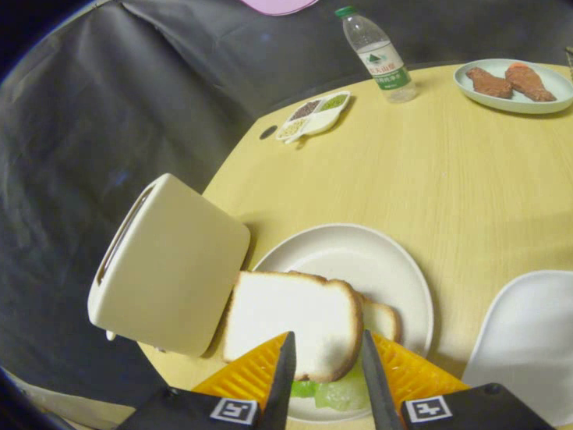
Give a pixel on the toaster, and its distance along the optical axis in cm. (171, 267), 27.0 centimetres
Can you tell how far the top bread slice is from the camera? 18.3 centimetres
Point to the leafy greens. (336, 395)
Tell me how far into the scene the spot at pixel (466, 64) sits, measured from the camera. 28.9 centimetres
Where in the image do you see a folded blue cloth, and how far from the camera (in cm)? I can't answer that: there isn't a folded blue cloth in the photo.
Less than 40 centimetres between the lens and the round plate seen at (375, 260)? Return a boolean. True
